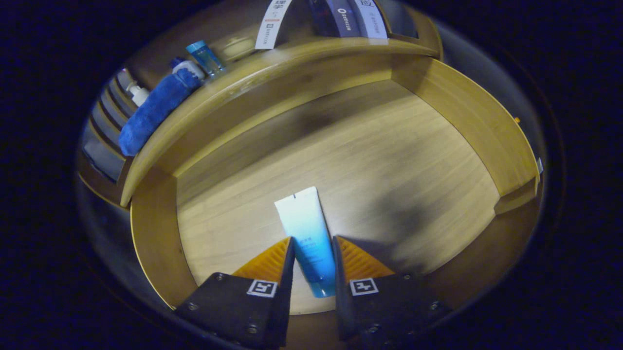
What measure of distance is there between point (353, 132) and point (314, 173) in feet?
0.26

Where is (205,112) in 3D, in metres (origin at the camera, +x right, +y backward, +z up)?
(-0.090, -0.094, 0.064)

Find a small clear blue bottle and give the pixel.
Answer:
(205, 57)

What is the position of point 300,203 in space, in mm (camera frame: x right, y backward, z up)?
(-16, -161, -26)

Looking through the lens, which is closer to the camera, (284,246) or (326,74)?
(284,246)

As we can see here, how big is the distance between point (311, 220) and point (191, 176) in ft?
0.84

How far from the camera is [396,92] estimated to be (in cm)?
20.6

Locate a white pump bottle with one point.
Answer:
(138, 93)

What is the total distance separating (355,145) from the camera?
18.1cm

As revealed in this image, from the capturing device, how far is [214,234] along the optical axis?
0.579ft

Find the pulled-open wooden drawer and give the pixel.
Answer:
(160, 243)

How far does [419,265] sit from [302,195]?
0.494 ft

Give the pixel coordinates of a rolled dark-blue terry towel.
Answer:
[153,112]

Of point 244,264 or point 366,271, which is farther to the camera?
point 244,264

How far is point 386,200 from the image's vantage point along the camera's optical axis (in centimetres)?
14.8

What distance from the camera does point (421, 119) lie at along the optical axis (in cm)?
17.3

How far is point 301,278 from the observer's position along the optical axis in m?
0.14

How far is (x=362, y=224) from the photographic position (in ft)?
0.47

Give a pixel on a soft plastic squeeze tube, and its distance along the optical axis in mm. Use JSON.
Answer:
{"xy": [307, 233], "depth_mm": 147}

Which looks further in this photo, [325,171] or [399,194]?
[325,171]

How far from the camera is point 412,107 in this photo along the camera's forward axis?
0.19m
